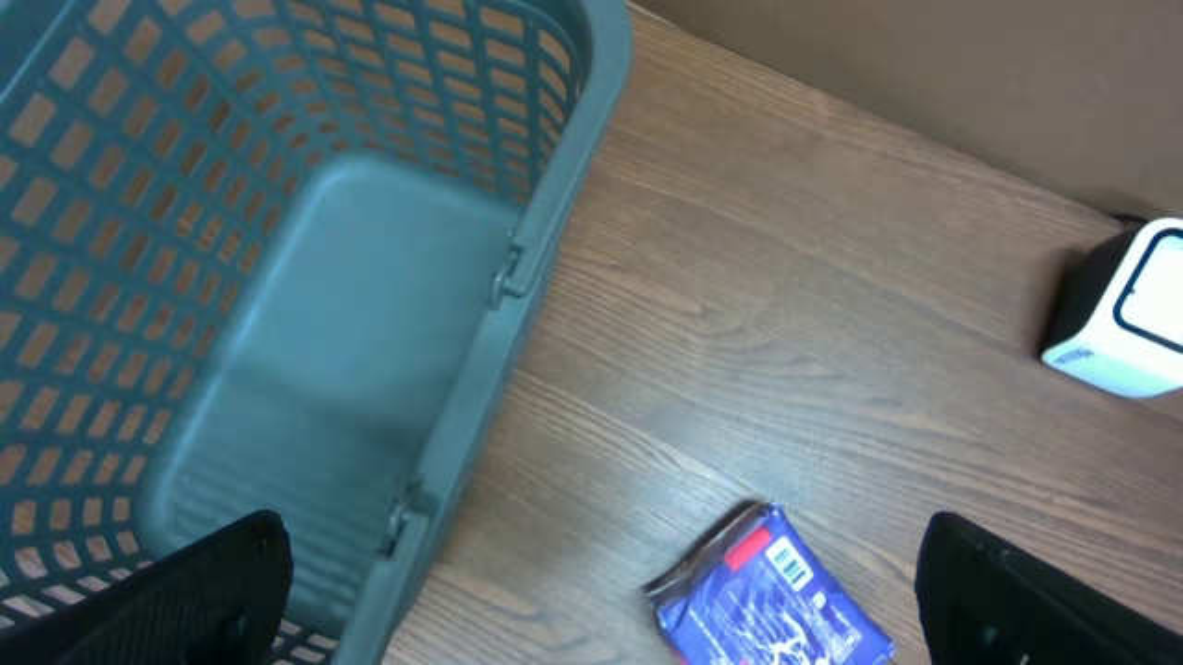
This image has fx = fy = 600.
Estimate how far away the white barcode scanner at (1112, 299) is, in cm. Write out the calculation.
True size ~ 12.9 cm
Edge pixels: (1112, 239), (1112, 392)
Size in the image = 392 - 239 = 153 px
Depth = focal length * true size / size in the image = 600 * 12.9 / 153 = 50.6 cm
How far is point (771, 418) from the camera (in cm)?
51.0
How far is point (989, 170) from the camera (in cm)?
56.8
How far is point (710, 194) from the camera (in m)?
0.559
